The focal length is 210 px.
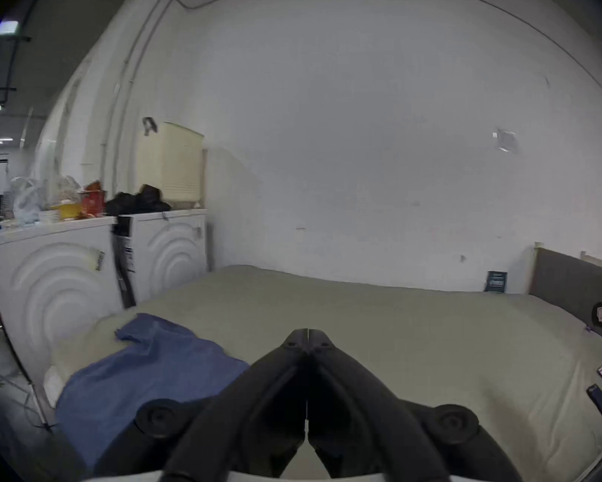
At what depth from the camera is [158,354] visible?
1.384 ft

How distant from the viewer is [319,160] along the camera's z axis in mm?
1152

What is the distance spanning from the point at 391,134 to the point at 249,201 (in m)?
0.939

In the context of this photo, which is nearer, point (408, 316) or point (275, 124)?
point (408, 316)

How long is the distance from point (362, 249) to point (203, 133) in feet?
4.400

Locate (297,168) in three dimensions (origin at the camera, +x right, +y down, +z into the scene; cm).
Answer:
(-2.0, -41.9, 118.9)

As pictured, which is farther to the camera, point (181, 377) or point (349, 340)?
point (349, 340)

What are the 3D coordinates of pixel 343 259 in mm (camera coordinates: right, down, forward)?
(240, 106, 1194)

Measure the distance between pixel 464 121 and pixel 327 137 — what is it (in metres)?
0.872

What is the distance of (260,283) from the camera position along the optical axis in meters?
1.031

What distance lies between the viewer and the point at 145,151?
0.930m

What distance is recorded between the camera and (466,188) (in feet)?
3.144

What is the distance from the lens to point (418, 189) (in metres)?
1.036

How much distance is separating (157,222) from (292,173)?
2.553 ft

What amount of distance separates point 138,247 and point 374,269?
3.963ft

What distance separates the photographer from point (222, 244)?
1.390 meters

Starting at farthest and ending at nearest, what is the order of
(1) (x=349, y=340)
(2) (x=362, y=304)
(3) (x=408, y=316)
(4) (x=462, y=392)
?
(2) (x=362, y=304), (3) (x=408, y=316), (1) (x=349, y=340), (4) (x=462, y=392)

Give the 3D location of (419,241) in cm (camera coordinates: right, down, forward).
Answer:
(66.6, 0.4, 107.1)

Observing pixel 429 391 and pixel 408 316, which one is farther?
pixel 408 316

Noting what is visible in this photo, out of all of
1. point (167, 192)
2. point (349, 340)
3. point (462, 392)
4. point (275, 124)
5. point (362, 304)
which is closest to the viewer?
point (462, 392)

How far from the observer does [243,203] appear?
1303 mm

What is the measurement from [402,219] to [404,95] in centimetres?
75.5

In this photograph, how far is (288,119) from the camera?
3.794 feet
